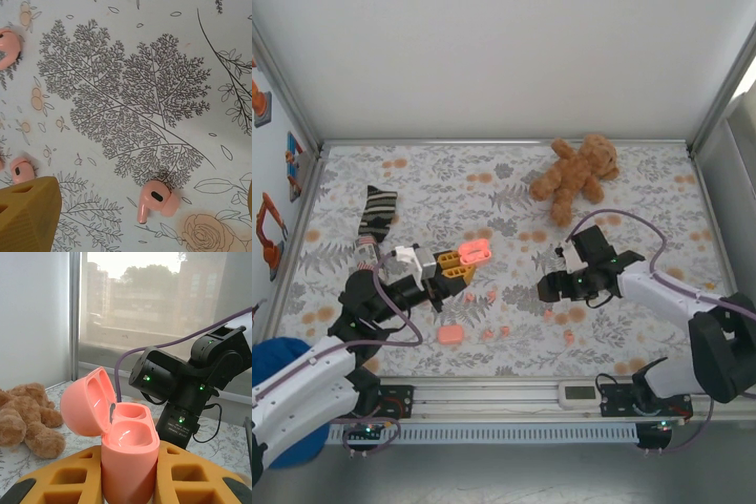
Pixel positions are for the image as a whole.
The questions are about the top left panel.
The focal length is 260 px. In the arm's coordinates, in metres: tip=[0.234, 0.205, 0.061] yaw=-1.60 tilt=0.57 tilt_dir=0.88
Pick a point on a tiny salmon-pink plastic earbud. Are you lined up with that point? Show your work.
Tiny salmon-pink plastic earbud: at (154, 201)
Going straight down, the gripper lands at: (195, 150)
Gap right in the image ≈ -0.018 m
Gap up in the image ≈ -0.027 m
Image right, in the arm's axes = (cos(yaw), sin(yaw)) = (cos(-1.60), sin(-1.60)) = (-0.029, -1.000)
Image up, in the arm's axes = (-sin(yaw), cos(yaw)) = (1.000, -0.029)
Move = gap right × image right + gap up × image up = -0.018 × (-0.029, -1.000) + (-0.027) × (1.000, -0.029) = (-0.026, 0.019) m
Goal = tip + move = (0.234, 0.205) + (-0.026, 0.019) = (0.208, 0.224) m
Length of the move = √((-0.026)² + 0.019²) = 0.032 m
Lined up (within 0.02 m)? 0.032 ≥ 0.02, so no
